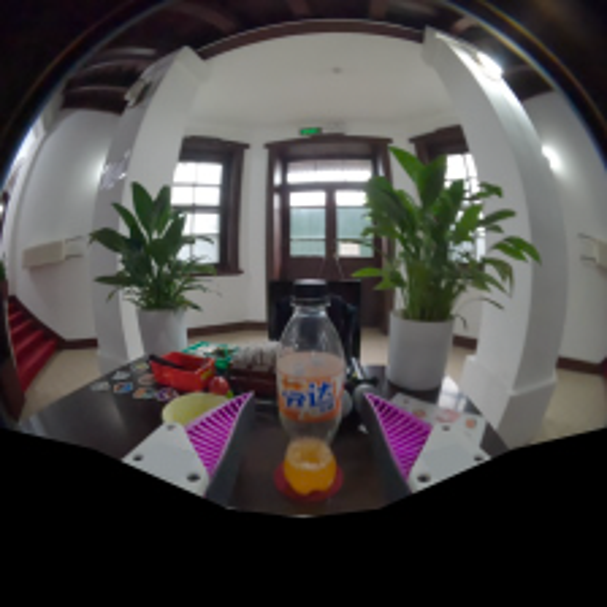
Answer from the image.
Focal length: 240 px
Q1. depth from camera for the spot at 440,123
Roughly is fine.
A1. 2.4 m.

Q2. i need the depth for the spot at 285,253
Roughly is fine.
A2. Looks like 4.1 m.

Q3. Depth of the spot at 318,191 minus depth of the orange soda bottle @ 312,380? Roughly is fine.
A3. 3.7 m farther.

Q4. Of the spot at 323,226 and the spot at 180,391, which one is farther from the camera?
A4. I'd go with the spot at 323,226.

